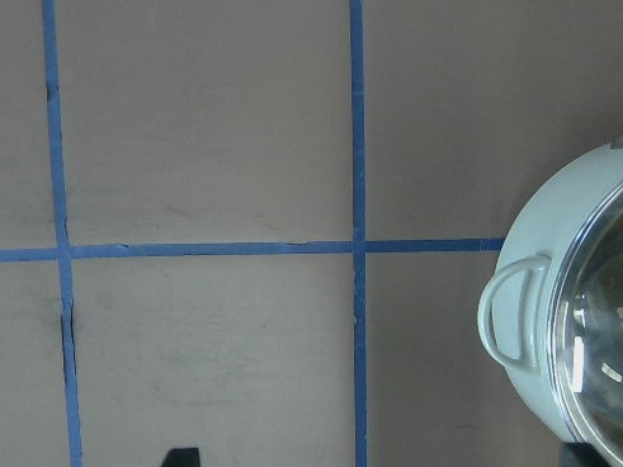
* **the spot at (126, 156) distance from viewpoint:** 0.476 metres.
* **the spot at (100, 418) camera range:** 0.494 metres.
* **viewer distance to the spot at (17, 130):** 0.478 metres.
* **viewer distance to the spot at (232, 122):** 0.470 metres.
